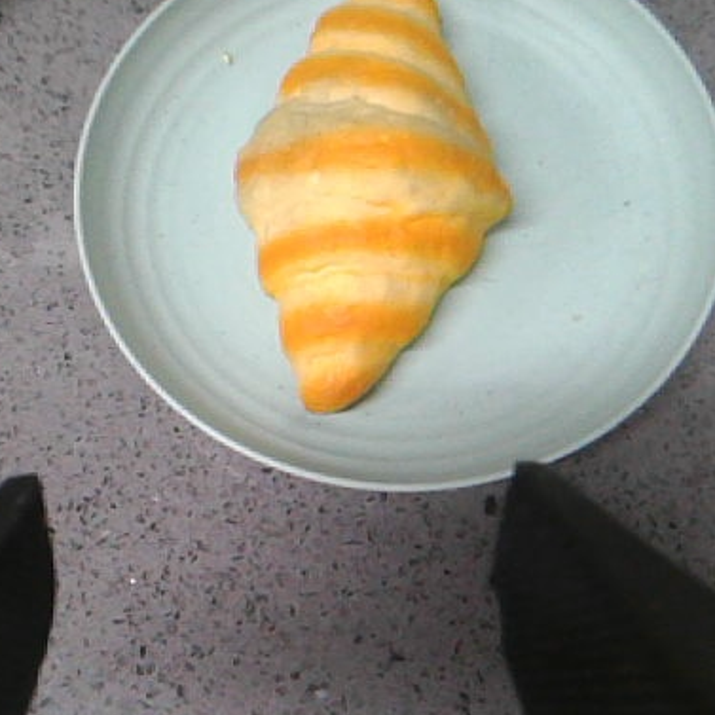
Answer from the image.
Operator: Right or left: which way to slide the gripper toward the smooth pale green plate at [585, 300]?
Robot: Right.
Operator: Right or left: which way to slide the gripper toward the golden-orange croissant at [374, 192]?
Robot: Right.
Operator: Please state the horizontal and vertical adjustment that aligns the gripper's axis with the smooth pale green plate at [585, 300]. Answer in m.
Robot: Right 0.097 m; down 0.037 m.
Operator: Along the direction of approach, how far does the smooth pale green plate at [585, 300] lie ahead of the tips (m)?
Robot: 0.174 m.
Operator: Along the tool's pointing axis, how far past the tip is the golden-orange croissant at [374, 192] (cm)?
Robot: 15.9 cm.
